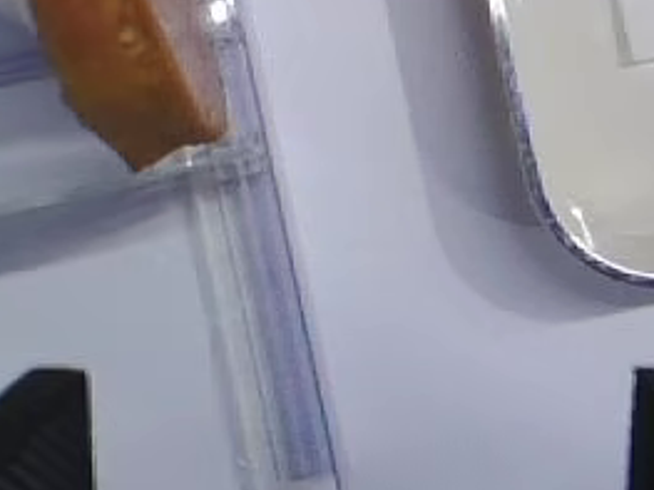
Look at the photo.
> The point at <369, 471> to the point at <486, 23>, how far, in cm? Number only.
11.1
> Which is the far one, the point at <155, 6> or the point at <471, 376>?
point at <471, 376>
> Say whether the point at <65, 21> sits closer to the lens than the point at <369, 471> does.
yes
> The point at <471, 376> to the point at <65, 21>, how far, in cm? Number only.
14.2
> Distance from the point at <282, 38> to the point at <409, 95>, in cm? Number only.
3.3
> The point at <486, 23> closer than 50 centimetres to the lens?
yes
> Distance of the point at <409, 95> from the lens, in cm? Number only.
29.0
> What is the depth value of the point at <282, 38>, in cm? Number only.
28.9
